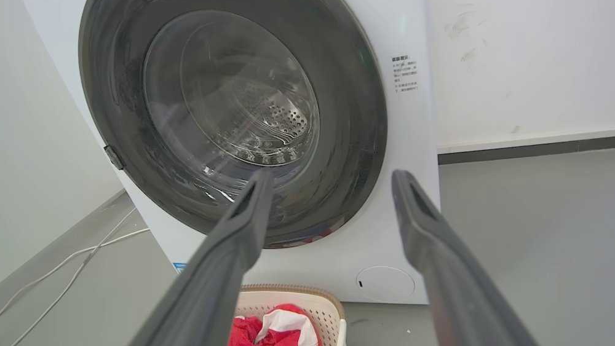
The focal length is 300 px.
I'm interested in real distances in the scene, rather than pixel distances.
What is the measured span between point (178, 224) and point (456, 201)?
767 millimetres

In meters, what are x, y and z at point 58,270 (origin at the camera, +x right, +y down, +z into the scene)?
(-0.905, 0.353, 1.137)

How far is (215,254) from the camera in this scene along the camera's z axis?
0.08 metres

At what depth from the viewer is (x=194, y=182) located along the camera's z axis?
22.80 inches

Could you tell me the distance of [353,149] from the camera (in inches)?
16.45

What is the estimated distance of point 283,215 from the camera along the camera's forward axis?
529 mm

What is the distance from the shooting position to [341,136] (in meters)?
0.42

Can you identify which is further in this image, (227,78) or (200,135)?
(200,135)

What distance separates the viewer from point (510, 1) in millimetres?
783

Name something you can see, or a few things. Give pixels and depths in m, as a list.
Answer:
- white wall (539, 35): 0.805 m
- door (353, 96): 0.377 m

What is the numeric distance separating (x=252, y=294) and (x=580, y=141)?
1.10 meters

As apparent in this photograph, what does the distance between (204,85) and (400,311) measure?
597 millimetres

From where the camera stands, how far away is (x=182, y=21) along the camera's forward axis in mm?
431

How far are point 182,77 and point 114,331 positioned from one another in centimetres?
71.8

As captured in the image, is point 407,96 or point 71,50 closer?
point 407,96

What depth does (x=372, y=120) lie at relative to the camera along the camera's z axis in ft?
1.25

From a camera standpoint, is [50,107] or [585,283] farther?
[50,107]

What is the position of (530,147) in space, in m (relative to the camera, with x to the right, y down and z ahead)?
(0.753, -0.085, 0.963)
